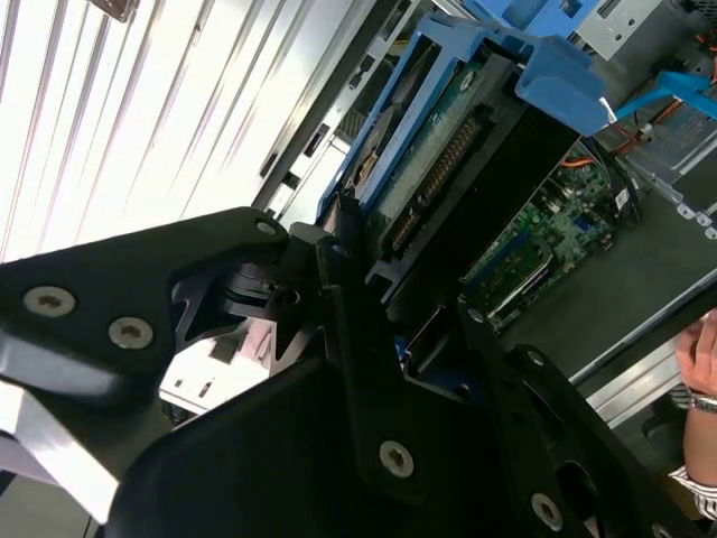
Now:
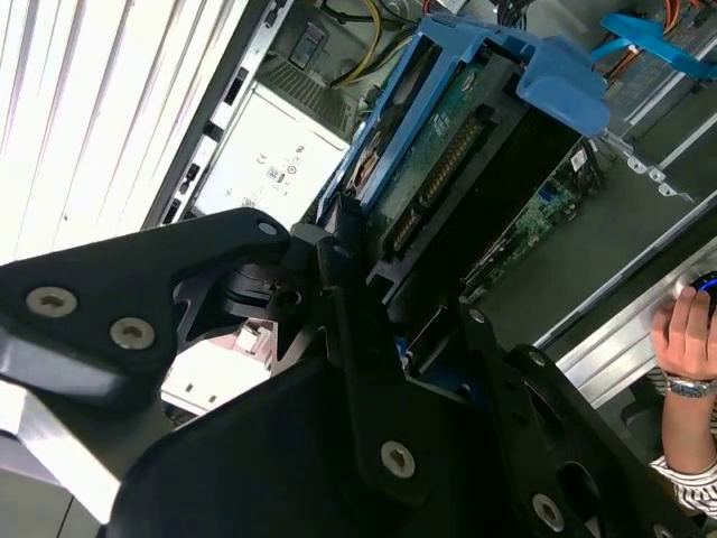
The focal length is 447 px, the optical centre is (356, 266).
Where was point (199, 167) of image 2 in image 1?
[275, 212]
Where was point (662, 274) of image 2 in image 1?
[705, 310]
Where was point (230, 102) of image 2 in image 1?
[309, 154]
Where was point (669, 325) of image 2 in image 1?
[696, 346]
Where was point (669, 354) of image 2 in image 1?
[695, 373]
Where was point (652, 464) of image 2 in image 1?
[672, 474]
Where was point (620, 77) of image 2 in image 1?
[664, 123]
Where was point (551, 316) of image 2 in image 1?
[594, 345]
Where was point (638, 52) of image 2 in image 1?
[682, 101]
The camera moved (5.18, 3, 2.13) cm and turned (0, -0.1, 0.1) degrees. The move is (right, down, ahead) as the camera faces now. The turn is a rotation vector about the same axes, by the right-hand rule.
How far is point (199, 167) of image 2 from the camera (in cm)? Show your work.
Same point in image 1: (275, 212)
Lens distortion: small
With the camera's turn undone = (275, 212) rotated by (0, 0.1, -0.1) degrees = (276, 212)
Parallax in x = 276 - 199 = 77 px
Pixels from centre = 276 - 356 = -80 px
Depth = (focal length * move right - pixels from centre * move ahead) / parallax = (447 * 5.18 - (-80) * 2.13) / 77 = (2315.46 - (-170.4)) / 77 = 2485.86 / 77 = 32.3 cm
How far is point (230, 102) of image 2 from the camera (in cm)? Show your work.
Same point in image 1: (309, 154)
Lens distortion: small
With the camera's turn undone = (309, 154) rotated by (0, 0.1, -0.1) degrees = (310, 154)
Parallax in x = 310 - 230 = 80 px
Pixels from centre = 310 - 356 = -46 px
Depth = (focal length * move right - pixels from centre * move ahead) / parallax = (447 * 5.18 - (-46) * 2.13) / 80 = (2315.46 - (-97.98)) / 80 = 2413.44 / 80 = 30.2 cm
